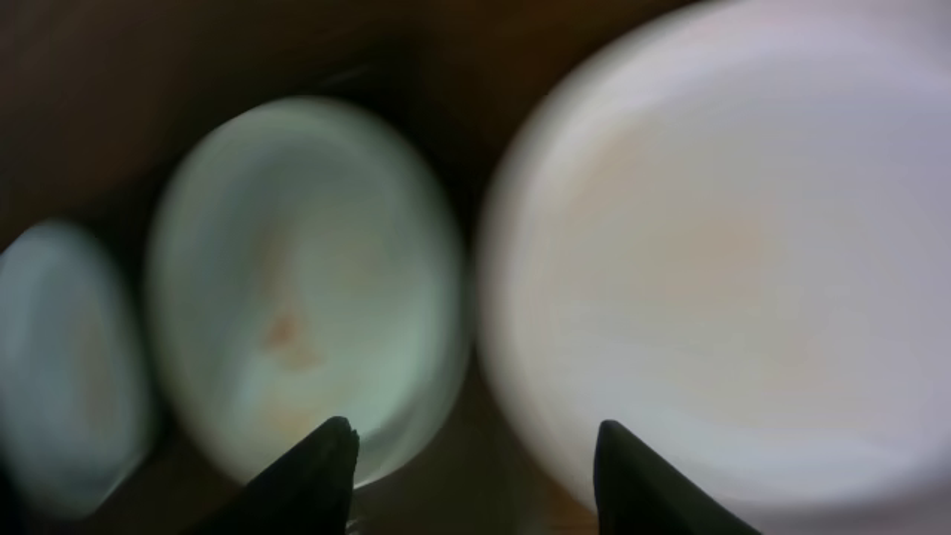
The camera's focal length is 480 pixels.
Pulling the streaked plate at pixel (296, 283) toward the side edge of the photo it's farthest from: left or right?

right

If you covered the left half of this photo with your hand, would most of the streaked plate at pixel (296, 283) still be visible?

no

